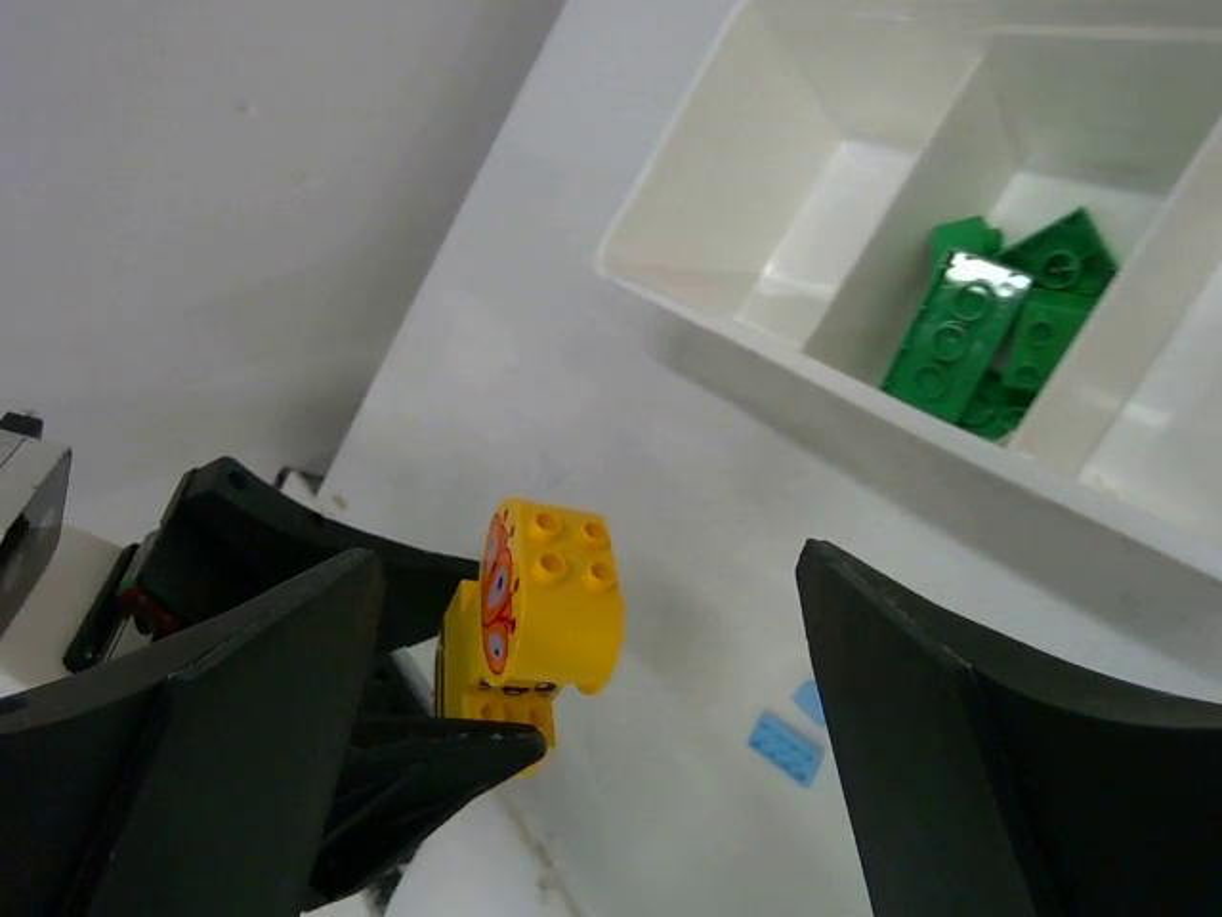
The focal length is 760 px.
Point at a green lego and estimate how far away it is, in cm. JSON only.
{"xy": [974, 300], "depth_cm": 26.9}
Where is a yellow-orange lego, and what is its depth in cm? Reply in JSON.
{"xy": [537, 629], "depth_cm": 21.0}
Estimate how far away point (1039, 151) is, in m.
0.299
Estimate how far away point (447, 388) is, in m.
0.577
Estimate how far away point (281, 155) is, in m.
0.618
